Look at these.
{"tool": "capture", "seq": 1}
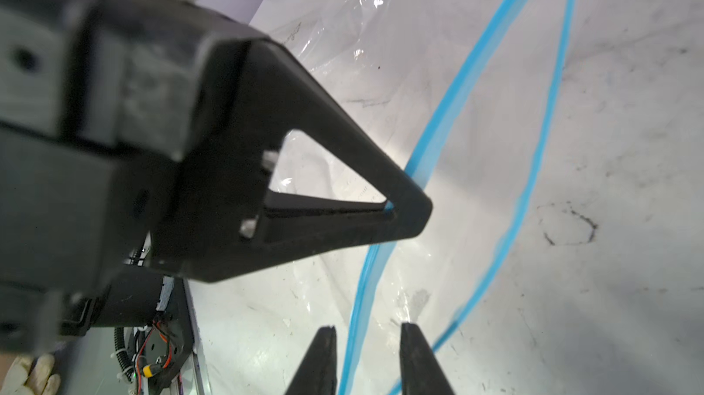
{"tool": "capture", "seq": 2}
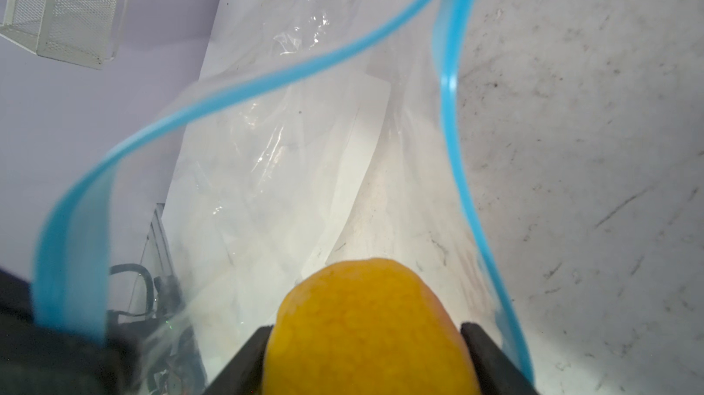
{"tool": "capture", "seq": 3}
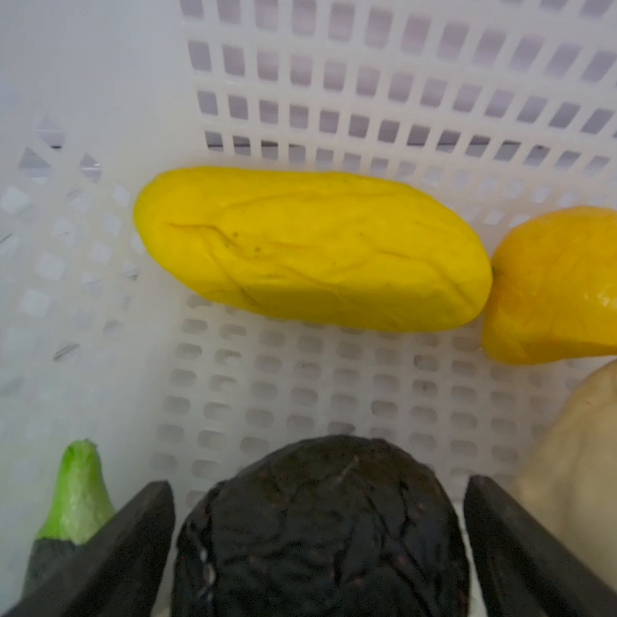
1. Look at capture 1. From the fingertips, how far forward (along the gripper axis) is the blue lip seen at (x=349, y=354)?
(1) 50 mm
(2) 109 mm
1
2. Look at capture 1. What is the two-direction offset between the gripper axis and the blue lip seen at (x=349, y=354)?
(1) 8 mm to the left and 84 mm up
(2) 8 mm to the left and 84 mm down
2
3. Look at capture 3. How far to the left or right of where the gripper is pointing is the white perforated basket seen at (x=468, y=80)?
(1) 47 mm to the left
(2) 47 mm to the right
2
